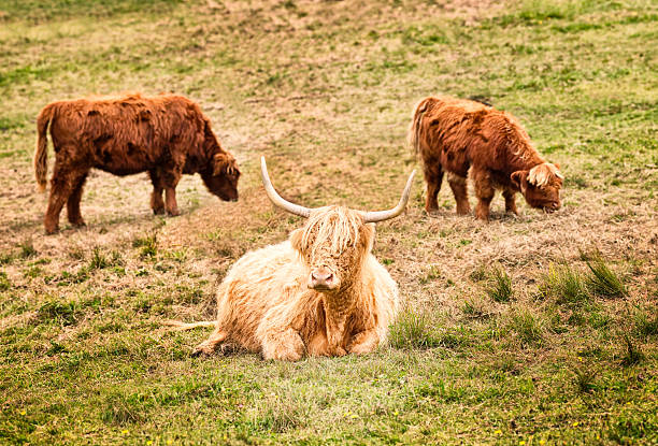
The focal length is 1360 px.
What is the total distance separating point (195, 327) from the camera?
12773mm

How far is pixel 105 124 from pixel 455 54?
63.5 feet

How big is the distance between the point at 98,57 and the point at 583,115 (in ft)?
68.1

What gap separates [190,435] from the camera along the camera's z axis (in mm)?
7977

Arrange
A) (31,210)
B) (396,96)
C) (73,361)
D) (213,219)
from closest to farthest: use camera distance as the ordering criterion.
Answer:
(73,361) < (213,219) < (31,210) < (396,96)

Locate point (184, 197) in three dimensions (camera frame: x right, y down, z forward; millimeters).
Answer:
(-2764, -493, 25953)

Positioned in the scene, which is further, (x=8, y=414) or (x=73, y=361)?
(x=73, y=361)

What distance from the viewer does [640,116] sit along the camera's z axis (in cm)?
2645

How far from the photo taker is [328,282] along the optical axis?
9375 mm

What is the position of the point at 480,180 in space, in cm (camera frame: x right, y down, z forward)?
(201, -57, 1809)

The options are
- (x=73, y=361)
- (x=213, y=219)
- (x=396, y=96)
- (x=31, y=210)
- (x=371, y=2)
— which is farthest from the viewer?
(x=371, y=2)

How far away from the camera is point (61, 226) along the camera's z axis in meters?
22.4

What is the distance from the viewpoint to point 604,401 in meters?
7.89

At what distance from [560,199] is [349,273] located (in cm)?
941

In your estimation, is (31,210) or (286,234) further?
(31,210)

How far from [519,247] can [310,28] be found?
32.9 m

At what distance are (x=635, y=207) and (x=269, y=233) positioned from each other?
4.88 metres

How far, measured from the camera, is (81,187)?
22.0 meters

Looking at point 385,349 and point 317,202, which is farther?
point 317,202

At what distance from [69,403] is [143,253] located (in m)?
8.18

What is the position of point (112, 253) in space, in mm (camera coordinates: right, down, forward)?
(-2762, 384, 17312)

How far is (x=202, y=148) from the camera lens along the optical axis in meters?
24.2

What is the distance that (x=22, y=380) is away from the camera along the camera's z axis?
408 inches
